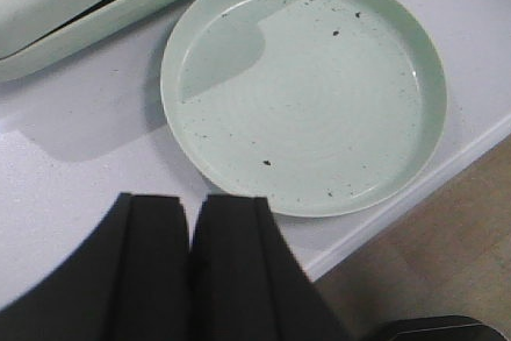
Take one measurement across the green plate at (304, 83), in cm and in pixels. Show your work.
Real span ≈ 18.3 cm
Edge pixels: (162, 91), (445, 91)
Apparent span = 445 − 162 = 283 px
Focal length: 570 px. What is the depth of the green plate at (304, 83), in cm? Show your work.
Distance from the camera = focal length × real span ÷ apparent span = 570 × 18.3 ÷ 283 = 36.9 cm
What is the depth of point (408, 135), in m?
0.369
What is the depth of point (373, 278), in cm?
106.0
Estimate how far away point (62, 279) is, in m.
0.082
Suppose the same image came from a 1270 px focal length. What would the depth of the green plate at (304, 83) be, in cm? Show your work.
Distance from the camera = focal length × real span ÷ apparent span = 1270 × 18.3 ÷ 283 = 82.1 cm
